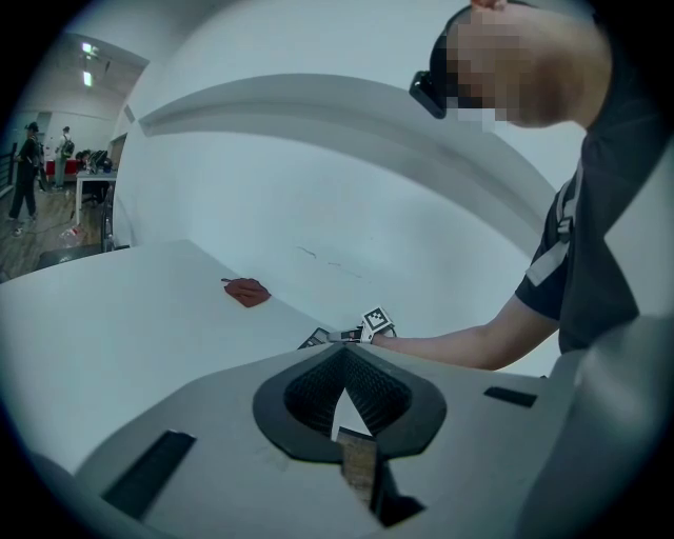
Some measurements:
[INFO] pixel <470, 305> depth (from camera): 40.2 centimetres
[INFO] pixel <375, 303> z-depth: 48.5 centimetres
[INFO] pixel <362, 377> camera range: 8.3 centimetres
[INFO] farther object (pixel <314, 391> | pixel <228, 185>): pixel <228, 185>
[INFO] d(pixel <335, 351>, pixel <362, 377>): 2.3 centimetres
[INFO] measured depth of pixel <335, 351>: 9.3 centimetres
